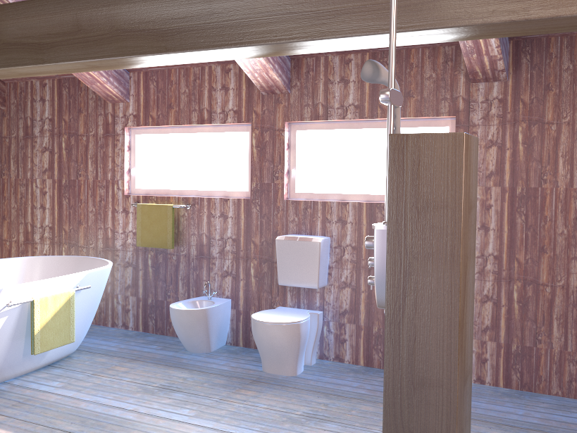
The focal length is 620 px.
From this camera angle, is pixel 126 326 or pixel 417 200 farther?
pixel 126 326

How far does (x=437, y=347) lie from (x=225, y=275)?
9.91 ft

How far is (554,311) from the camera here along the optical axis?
3.87 m

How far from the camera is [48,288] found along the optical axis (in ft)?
13.2

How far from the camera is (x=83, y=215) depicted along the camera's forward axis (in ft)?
18.4

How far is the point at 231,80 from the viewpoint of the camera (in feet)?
15.9

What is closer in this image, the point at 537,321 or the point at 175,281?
the point at 537,321

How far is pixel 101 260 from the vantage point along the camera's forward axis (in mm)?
5029

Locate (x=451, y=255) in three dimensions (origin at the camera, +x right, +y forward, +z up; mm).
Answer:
(537, 2066, -130)

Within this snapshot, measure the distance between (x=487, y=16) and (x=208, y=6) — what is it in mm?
1402

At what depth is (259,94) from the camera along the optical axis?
4733 millimetres

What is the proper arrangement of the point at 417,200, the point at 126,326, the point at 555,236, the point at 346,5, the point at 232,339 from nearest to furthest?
the point at 417,200
the point at 346,5
the point at 555,236
the point at 232,339
the point at 126,326

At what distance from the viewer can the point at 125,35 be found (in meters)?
3.44

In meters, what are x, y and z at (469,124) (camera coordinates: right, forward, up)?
(1.17, 4.05, 0.59)

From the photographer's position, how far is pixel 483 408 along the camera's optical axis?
367cm

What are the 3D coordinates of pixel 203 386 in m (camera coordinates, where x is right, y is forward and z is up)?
(-0.54, 3.97, -1.08)

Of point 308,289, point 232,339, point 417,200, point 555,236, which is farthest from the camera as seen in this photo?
point 232,339

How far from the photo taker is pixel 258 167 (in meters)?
4.77

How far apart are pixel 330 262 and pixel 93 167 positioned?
2389 millimetres

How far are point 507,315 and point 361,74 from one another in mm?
2310

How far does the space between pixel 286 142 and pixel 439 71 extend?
122cm

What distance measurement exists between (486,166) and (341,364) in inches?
67.4

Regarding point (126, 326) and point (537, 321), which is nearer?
point (537, 321)
